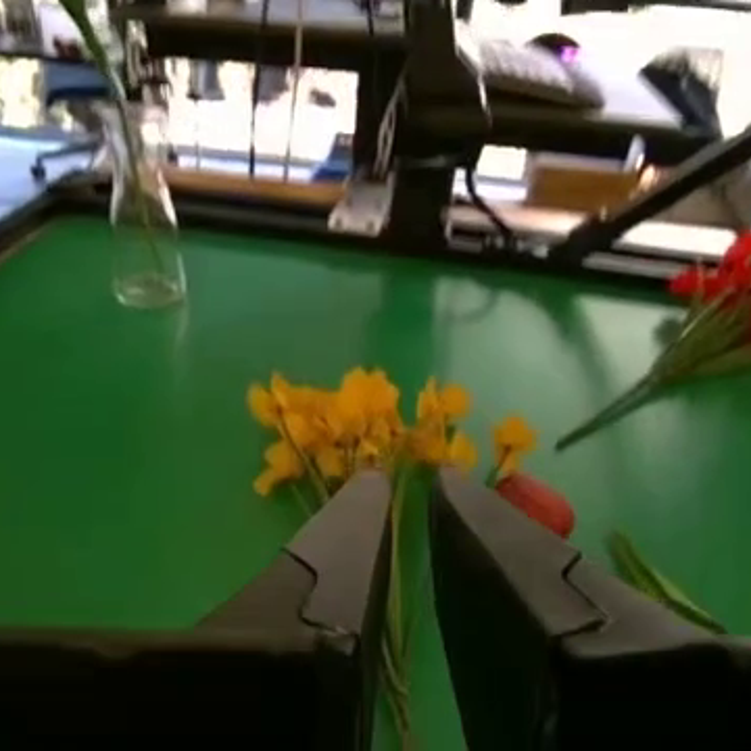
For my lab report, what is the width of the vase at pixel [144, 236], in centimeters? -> 4.4
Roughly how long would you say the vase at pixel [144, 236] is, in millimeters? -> 150
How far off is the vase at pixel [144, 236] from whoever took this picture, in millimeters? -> 505
